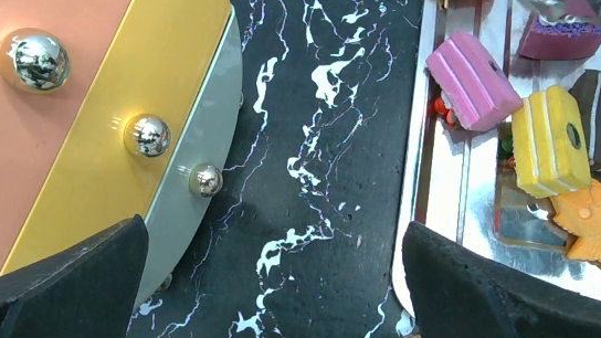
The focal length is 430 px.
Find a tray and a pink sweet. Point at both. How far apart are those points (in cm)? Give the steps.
Tray: pixel (457, 193), depth ~ 30.7 cm
Pink sweet: pixel (473, 81), depth ~ 29.0 cm
Gap in the image plane ~ 7.6 cm
Depth gap = 30.7 - 29.0 = 1.7 cm
Straight-line distance = sqrt(gap in the image plane**2 + depth gap**2) = sqrt(7.6**2 + 1.7**2) = 7.8 cm
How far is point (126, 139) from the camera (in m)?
0.211
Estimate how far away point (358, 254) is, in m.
0.312
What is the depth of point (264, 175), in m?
0.344
